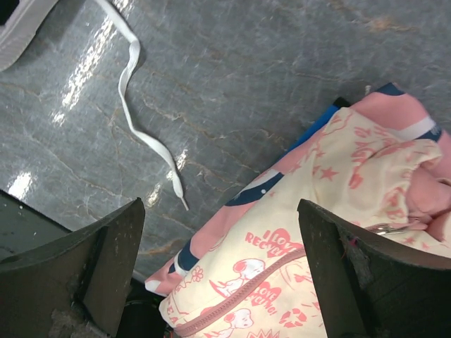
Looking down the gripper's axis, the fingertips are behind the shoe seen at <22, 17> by 14.4 centimetres.
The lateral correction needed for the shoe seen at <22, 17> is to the left.
